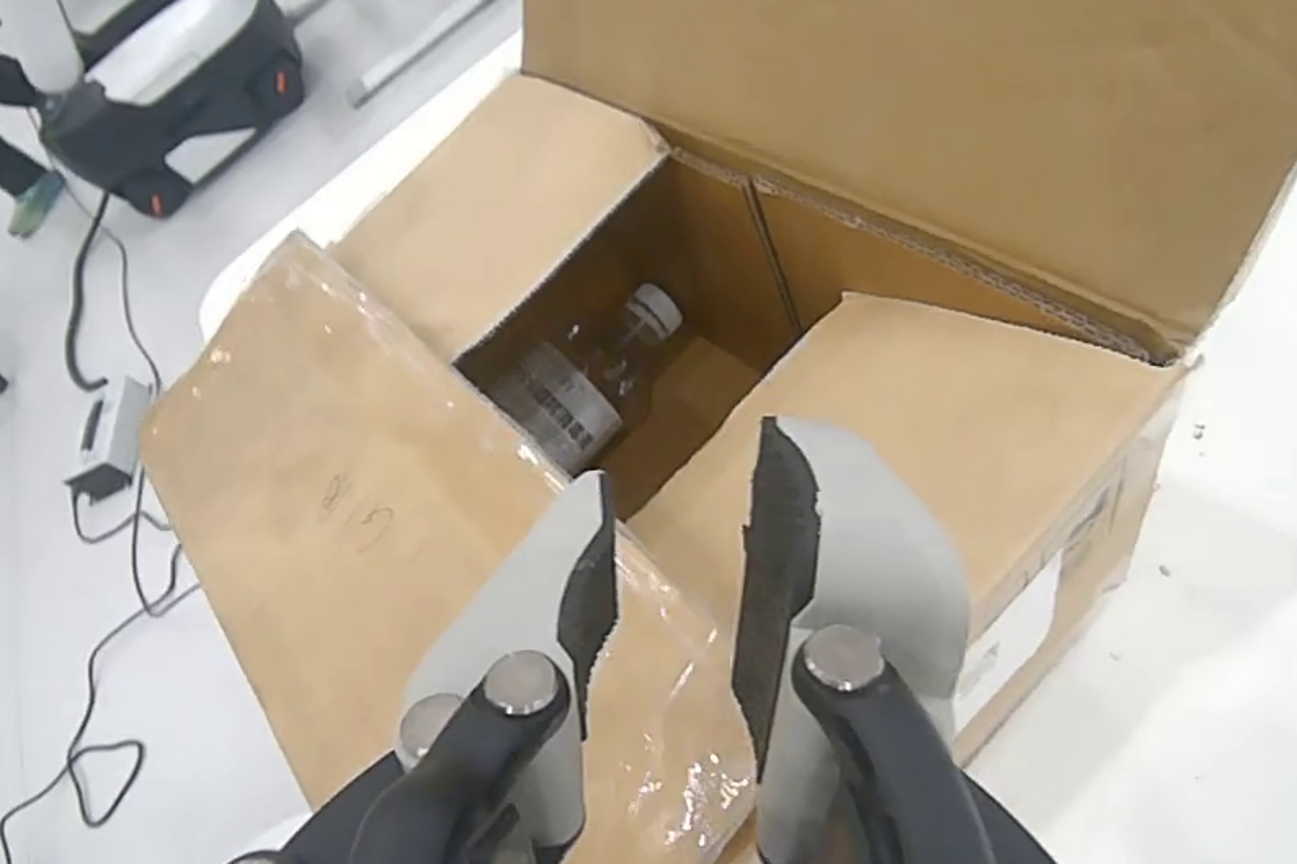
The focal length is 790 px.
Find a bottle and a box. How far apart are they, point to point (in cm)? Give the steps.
Bottle: pixel (582, 383), depth ≈ 39.6 cm
Box: pixel (946, 48), depth ≈ 20.1 cm
Gap in the image plane ≈ 13.7 cm
Depth gap = 39.6 − 20.1 = 19.5 cm
Distance = √(gap in the image plane² + depth gap²) = √(13.7² + 19.5²) = 23.8 cm
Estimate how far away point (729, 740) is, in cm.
17.3
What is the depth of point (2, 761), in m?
1.40
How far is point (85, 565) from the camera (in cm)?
155.3
